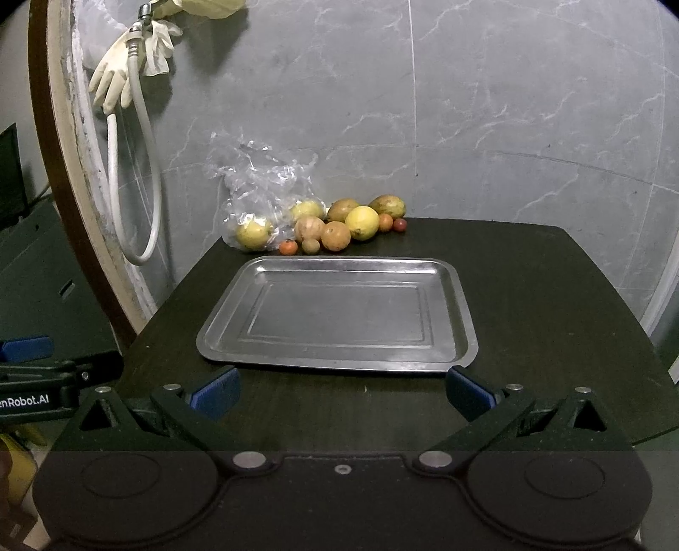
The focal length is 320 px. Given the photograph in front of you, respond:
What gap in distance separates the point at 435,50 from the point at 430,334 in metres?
0.466

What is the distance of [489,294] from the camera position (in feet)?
1.304

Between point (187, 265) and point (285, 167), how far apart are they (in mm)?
426

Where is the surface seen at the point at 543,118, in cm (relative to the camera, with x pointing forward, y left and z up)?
(42.7, -36.4, 31.9)

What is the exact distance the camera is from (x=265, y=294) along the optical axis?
1.378 feet

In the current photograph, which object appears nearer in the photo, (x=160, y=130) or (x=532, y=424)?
(x=532, y=424)

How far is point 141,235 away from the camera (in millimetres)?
653

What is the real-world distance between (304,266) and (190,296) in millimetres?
180

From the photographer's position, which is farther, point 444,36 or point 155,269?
point 155,269

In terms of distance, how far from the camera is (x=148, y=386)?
30.4cm

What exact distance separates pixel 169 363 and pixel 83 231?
48.6 cm

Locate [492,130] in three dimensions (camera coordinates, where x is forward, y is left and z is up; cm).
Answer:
(46.5, -26.3, 29.1)

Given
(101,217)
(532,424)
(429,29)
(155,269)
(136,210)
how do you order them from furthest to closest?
1. (155,269)
2. (136,210)
3. (101,217)
4. (429,29)
5. (532,424)

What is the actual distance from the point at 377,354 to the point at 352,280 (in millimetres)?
132

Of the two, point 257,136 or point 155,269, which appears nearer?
point 257,136

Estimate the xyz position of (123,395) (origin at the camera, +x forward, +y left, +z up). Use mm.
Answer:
(289, 264, -123)

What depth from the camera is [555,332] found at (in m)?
0.335

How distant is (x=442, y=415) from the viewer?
267mm

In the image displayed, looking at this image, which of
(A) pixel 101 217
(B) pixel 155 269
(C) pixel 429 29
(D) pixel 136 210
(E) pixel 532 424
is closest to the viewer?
(E) pixel 532 424

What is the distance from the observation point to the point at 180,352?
34.4cm

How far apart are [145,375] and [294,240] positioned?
314 millimetres

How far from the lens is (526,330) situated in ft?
1.122

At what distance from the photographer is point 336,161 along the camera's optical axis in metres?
0.548
